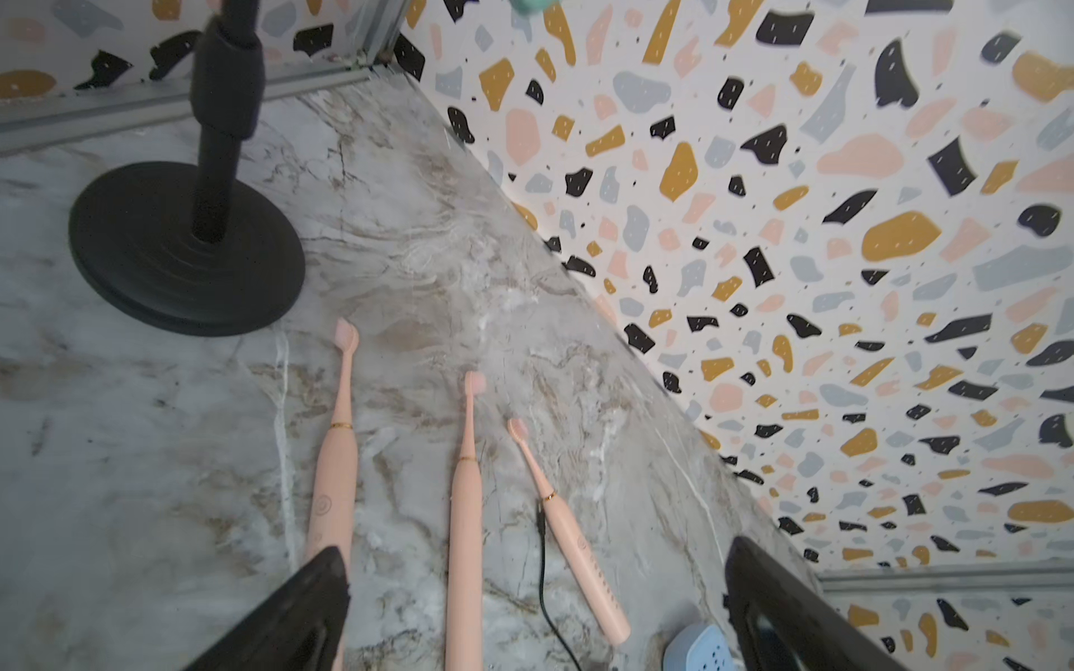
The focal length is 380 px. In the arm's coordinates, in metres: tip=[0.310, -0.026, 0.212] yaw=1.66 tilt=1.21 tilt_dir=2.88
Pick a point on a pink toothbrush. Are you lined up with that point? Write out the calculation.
Pink toothbrush: pixel (576, 548)
Going straight down, the gripper lands at: (297, 599)
Error right in the picture: about 0.212 m
Error up in the picture: about 0.042 m
Picture right, in the arm's axes = (cos(yaw), sin(yaw)) = (cos(1.66), sin(1.66)) = (-0.089, 0.996)
Picture up, in the arm's axes = (-sin(yaw), cos(yaw)) = (-0.996, -0.089)
Move = error right * picture right + error up * picture up = 0.212 * (-0.089, 0.996) + 0.042 * (-0.996, -0.089) = (-0.061, 0.207) m
Target = tip + move = (0.310, -0.026) + (-0.061, 0.207) = (0.249, 0.181) m
Distance to move = sqrt((-0.061)^2 + 0.207^2) = 0.216 m
Lined up (within 0.02 m)? 0.216 >= 0.02, so no
